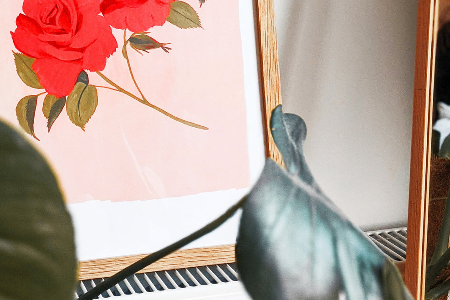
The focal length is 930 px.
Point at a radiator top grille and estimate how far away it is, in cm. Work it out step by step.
Pixel: (223, 271)
Opposite edges: (75, 294), (405, 240)
Apparent span = sqrt((405 - 75)**2 + (294 - 240)**2) = 334 px
Physical span ~ 30.7 cm
Depth = focal length * physical span / apparent span = 930 * 30.7 / 334 = 85.5 cm
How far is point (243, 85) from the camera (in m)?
0.87
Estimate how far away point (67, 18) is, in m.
0.84
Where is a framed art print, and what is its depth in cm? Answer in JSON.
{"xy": [128, 13], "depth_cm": 85.7}
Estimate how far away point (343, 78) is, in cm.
95.8
